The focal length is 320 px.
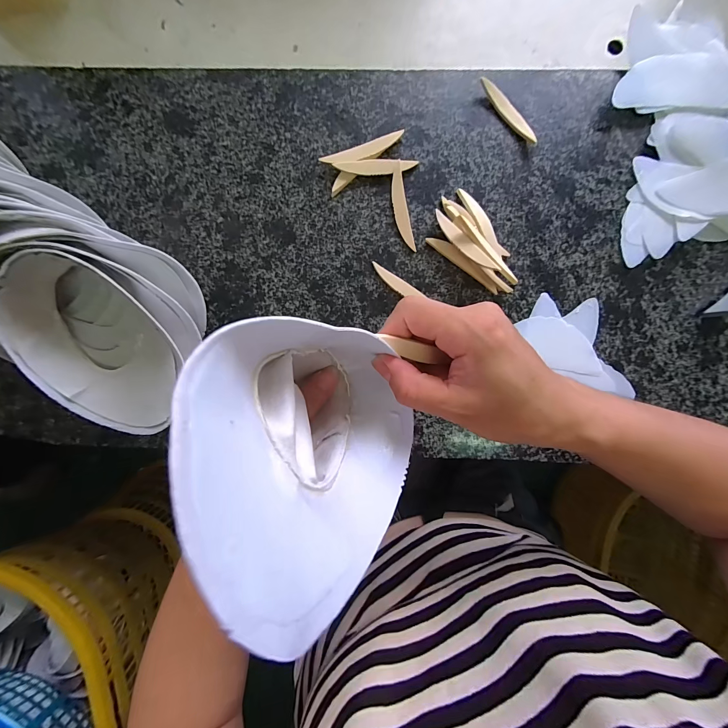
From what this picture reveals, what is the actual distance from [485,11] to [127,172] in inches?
15.95

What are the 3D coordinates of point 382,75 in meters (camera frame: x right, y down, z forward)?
(0.018, -0.287, 0.318)

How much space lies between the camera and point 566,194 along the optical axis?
0.313m

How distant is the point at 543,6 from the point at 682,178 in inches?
9.00

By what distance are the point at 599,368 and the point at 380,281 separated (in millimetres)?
228

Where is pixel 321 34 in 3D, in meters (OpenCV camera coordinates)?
(-0.045, -0.348, 0.338)

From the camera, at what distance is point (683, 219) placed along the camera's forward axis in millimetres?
300

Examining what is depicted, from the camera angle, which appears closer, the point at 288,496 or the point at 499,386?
the point at 288,496

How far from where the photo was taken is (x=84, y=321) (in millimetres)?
290

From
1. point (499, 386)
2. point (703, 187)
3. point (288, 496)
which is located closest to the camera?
point (288, 496)

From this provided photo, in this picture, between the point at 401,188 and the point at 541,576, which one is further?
the point at 401,188

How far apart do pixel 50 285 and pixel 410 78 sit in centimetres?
38.0

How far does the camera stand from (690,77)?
306mm

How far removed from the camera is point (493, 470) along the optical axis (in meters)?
0.411

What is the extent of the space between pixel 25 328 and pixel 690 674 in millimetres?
489

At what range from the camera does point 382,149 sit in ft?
1.024

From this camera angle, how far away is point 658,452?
7.48 inches

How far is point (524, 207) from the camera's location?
315 mm

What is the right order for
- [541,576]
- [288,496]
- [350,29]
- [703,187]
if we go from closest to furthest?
[288,496] → [541,576] → [703,187] → [350,29]

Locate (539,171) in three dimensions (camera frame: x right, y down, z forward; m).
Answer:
(0.172, -0.189, 0.313)

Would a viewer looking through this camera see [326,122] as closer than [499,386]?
No

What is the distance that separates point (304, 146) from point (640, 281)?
0.356 m

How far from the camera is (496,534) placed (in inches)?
13.09
